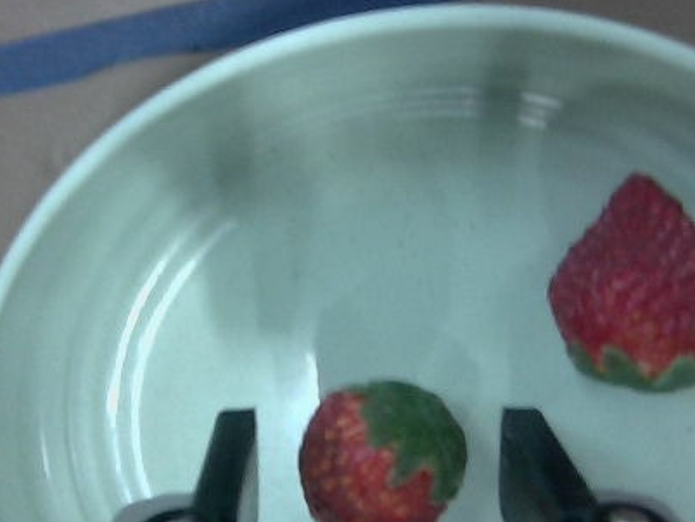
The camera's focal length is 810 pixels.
[request] How far does the camera sit from pixel <210, 308>? [mm] Roughly is fine.
[reply] 166 millimetres.
[request] How far does the camera sit from pixel <474, 99>? [mm] Roughly is fine.
[reply] 143 millimetres.
[request] How far does the camera sit from pixel <339, 37>? [mm] Roughly is fine.
[reply] 131 millimetres.
[request] How far does the camera sit from pixel <600, 403>? [mm] Roughly is fine.
[reply] 174 millimetres.
[request] How far does the camera sit from pixel <381, 254>? [mm] Roughly is fine.
[reply] 162 millimetres.
[request] How far does the camera sit from pixel <227, 318>? [mm] Roughly is fine.
[reply] 168 millimetres.
[request] distance from camera to pixel <253, 223>? [mm] Roughly is fine.
[reply] 158 millimetres.
